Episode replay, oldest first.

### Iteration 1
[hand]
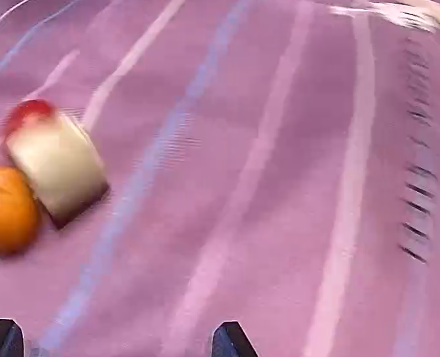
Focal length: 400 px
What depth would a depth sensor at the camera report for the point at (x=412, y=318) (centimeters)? 14.5 cm
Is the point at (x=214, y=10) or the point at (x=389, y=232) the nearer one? the point at (x=389, y=232)
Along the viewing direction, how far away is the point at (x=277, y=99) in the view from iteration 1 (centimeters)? 21.1 cm
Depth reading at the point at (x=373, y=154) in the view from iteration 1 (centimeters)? 18.8 cm

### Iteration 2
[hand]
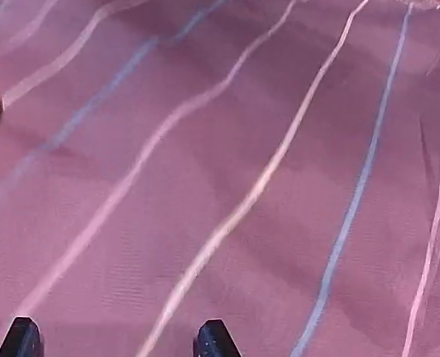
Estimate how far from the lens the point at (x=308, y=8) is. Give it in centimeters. 29.5 cm
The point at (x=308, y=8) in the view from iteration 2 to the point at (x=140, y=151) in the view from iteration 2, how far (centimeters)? 20.6 cm
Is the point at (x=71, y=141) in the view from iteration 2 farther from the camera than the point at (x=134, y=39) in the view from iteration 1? no
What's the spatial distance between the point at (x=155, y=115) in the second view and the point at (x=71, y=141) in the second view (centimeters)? 4.1 cm
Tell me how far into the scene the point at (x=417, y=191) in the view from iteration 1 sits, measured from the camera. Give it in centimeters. 18.0 cm
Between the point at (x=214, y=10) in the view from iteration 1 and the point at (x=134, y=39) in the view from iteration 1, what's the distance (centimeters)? 6.4 cm
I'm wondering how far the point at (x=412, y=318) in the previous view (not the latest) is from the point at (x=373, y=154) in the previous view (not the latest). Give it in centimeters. 7.9 cm
